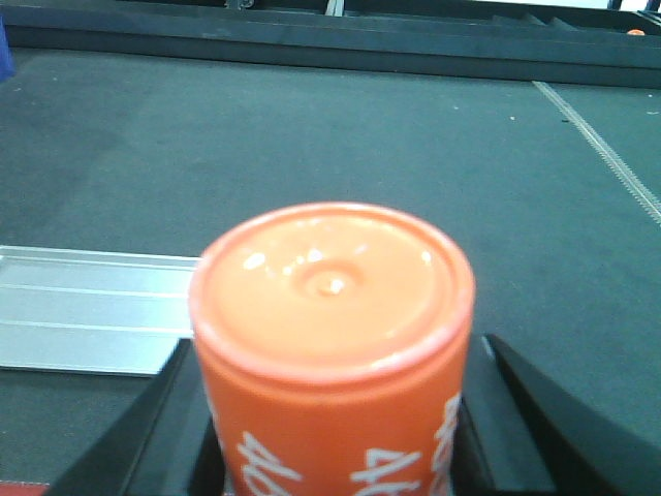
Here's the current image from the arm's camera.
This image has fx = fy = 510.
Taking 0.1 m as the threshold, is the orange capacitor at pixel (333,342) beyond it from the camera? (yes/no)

no

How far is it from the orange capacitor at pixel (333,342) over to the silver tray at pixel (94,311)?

0.426 m

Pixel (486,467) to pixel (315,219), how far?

0.049 m

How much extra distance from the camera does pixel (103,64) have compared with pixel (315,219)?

0.896 m

